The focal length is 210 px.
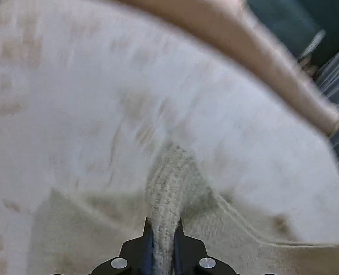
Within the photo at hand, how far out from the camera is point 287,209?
0.374 m

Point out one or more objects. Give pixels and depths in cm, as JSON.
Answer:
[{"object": "bed", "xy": [63, 98], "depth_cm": 26.0}, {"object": "pink pillow", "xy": [197, 15], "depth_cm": 67.5}]

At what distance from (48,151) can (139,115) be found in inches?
5.92

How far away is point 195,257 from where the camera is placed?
3.04 inches

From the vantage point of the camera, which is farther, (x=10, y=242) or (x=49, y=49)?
(x=49, y=49)

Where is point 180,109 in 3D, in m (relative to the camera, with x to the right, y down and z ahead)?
(0.020, -0.052, 0.382)

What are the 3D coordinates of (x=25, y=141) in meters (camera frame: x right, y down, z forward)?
(-0.165, -0.003, 0.195)

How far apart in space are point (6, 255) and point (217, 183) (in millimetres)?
296

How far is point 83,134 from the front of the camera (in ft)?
0.801

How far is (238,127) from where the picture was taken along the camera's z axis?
461 millimetres

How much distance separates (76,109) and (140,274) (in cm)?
24.5

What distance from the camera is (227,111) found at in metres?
0.478

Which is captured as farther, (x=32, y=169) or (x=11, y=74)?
(x=11, y=74)

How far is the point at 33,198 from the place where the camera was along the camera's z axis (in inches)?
6.53

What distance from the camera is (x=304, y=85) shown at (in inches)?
34.70

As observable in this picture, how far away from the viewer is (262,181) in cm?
37.9

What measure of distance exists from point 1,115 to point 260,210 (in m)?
0.424

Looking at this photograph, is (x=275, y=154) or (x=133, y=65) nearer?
(x=133, y=65)
